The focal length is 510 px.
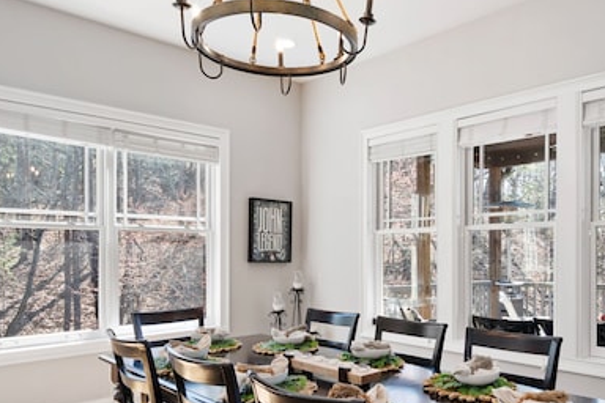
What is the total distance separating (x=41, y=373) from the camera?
12.7 ft

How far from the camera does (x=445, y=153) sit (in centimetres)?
404

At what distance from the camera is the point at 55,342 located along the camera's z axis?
3994 mm

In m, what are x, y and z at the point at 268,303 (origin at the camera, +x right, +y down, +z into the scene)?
(-0.32, 1.03, 5.08)

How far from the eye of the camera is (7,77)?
154 inches

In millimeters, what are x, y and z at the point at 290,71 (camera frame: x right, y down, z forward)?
(-44, -631, 2619)

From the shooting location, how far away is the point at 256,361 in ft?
8.54

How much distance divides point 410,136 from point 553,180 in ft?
4.29

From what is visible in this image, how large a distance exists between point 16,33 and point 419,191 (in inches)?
127

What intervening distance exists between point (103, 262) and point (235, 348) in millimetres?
1806

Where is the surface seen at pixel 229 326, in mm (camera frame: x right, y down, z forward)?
(-661, 1168, 4719)

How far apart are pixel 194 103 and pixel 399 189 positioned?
1979 mm

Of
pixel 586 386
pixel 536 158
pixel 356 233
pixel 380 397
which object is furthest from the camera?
pixel 356 233

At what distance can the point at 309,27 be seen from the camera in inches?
166

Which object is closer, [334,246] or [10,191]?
[10,191]

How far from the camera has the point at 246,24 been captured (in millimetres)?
4181

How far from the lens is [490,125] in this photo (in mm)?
3793

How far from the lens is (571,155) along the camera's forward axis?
3261mm

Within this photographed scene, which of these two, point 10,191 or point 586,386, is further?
point 10,191

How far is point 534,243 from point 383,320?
1.37m

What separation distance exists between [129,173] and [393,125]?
2.25m

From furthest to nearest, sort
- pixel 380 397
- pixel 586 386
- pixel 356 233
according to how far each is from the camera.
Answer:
pixel 356 233
pixel 586 386
pixel 380 397

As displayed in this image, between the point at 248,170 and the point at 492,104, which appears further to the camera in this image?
the point at 248,170
